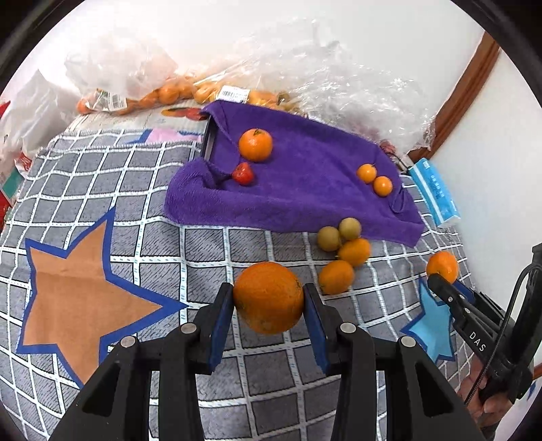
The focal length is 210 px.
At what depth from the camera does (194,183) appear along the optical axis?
16.7 centimetres

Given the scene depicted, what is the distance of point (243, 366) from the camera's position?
0.435 feet

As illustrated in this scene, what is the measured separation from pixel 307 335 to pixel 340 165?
26.3cm

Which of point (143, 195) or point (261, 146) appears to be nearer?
point (143, 195)

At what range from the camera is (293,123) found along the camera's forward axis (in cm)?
31.0

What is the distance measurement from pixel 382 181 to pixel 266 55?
30.4 cm

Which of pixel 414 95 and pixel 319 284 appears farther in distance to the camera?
pixel 414 95

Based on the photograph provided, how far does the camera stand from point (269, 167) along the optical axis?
0.848 ft

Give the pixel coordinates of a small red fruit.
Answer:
(242, 173)

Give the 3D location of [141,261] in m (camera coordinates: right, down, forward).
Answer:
(-0.105, 0.021, 0.150)

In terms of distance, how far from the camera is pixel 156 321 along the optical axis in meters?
0.13

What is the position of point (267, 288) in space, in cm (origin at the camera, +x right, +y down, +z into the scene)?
(0.0, 2.6, 10.1)

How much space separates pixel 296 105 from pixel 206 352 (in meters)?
0.39

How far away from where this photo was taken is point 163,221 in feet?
0.56

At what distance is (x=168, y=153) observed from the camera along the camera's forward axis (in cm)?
22.2

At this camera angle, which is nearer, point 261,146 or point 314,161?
point 261,146

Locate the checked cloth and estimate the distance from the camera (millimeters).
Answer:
(142, 237), 160 millimeters

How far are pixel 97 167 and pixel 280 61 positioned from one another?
0.35 meters

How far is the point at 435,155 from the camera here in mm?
508
